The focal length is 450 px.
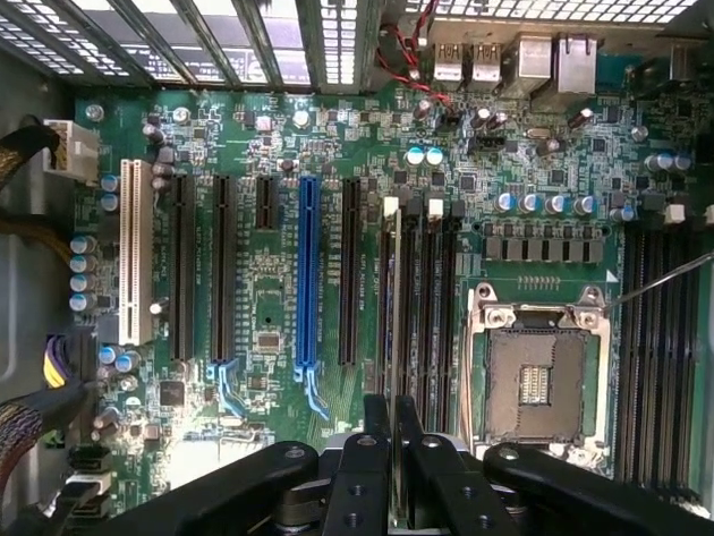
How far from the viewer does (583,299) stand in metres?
0.227

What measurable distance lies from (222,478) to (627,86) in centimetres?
25.1

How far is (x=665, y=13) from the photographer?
18.0 centimetres

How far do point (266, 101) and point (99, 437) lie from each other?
0.595ft

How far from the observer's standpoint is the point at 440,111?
0.222m

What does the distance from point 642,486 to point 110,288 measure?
0.288 meters

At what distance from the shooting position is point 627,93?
226mm

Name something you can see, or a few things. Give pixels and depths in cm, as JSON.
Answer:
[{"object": "ram", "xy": [392, 315], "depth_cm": 21.9}, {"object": "motherboard", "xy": [278, 291], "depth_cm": 22.2}, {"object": "processor socket", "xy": [537, 383], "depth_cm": 22.6}]

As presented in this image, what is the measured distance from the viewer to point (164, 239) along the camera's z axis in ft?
0.716

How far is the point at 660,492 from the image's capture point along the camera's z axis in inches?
8.82

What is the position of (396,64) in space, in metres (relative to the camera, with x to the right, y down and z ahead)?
(0.018, -0.096, 0.210)

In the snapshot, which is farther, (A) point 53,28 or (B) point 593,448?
(B) point 593,448

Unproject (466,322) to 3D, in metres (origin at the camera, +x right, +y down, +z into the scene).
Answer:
(0.055, 0.027, 0.224)

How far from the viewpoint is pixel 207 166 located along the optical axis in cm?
22.0

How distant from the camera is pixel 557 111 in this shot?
0.222 meters

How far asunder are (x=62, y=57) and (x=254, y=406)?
0.582 ft

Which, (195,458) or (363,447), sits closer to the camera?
(363,447)

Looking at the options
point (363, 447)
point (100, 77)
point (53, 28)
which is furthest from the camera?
point (100, 77)
